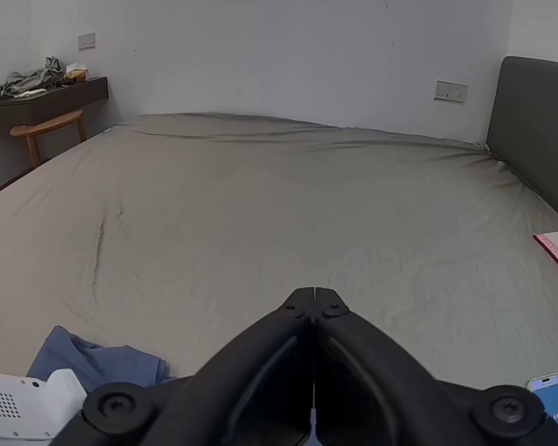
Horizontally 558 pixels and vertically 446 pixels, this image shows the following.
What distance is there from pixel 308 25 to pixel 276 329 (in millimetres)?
1392

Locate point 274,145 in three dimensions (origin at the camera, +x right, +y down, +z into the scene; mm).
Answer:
(-19, -310, 1111)

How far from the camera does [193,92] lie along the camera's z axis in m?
1.403

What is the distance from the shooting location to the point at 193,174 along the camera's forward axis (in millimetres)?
896

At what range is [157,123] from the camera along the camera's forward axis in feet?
4.425

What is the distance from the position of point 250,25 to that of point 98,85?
3.381ft

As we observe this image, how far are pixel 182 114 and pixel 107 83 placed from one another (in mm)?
607

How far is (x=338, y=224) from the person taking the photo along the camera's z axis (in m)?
0.684

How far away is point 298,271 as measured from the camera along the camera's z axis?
55.6cm

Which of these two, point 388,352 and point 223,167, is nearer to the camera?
point 388,352

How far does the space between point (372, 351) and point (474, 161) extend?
4.214ft

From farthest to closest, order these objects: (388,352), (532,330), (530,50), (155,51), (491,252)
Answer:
(155,51), (530,50), (491,252), (532,330), (388,352)

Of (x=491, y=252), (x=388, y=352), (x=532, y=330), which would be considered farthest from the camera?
(x=491, y=252)

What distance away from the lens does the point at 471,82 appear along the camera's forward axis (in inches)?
41.76

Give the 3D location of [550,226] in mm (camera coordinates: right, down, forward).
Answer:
(832, 57, 612)

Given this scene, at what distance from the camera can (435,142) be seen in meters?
1.203

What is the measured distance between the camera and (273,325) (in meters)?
0.088

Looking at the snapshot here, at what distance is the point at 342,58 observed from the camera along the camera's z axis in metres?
1.155

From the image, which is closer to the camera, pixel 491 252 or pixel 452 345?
pixel 452 345

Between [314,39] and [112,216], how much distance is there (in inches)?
44.53

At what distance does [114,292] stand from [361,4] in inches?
55.35

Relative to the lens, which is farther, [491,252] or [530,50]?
[530,50]

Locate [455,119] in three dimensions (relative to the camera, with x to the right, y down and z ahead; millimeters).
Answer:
(898, -507, 1186)
